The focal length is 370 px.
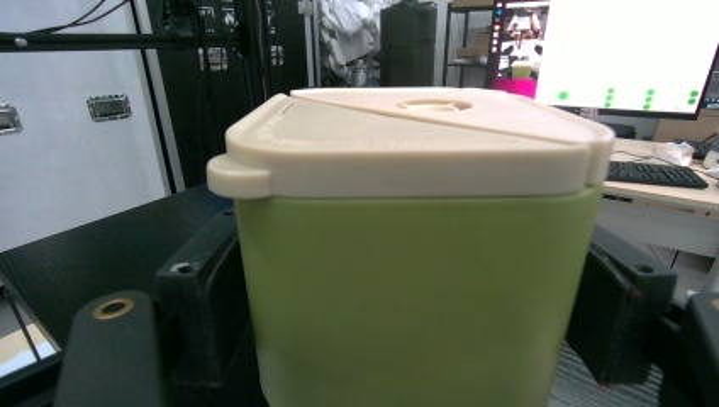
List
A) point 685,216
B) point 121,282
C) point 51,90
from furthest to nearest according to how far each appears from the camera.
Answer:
1. point 51,90
2. point 685,216
3. point 121,282

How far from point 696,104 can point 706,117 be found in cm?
55.2

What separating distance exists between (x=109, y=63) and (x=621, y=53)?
1.91 meters

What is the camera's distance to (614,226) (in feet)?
4.68

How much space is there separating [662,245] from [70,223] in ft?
7.93

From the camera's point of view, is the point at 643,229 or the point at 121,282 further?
the point at 643,229

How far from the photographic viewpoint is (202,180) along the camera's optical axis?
1963 millimetres

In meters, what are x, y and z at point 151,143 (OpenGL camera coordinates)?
(-0.991, 0.283, -1.754)

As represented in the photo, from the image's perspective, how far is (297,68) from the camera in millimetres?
2310

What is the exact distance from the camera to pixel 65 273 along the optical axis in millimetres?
241

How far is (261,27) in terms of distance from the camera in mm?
1197

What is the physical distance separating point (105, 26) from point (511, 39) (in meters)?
1.59

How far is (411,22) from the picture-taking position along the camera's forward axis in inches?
83.78

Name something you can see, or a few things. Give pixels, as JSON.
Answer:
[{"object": "container", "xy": [414, 255]}]

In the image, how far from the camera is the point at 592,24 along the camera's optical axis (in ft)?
3.56

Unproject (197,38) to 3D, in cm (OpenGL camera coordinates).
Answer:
(-47.3, 48.2, -107.3)

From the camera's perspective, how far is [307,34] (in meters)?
2.33

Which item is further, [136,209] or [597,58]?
[597,58]
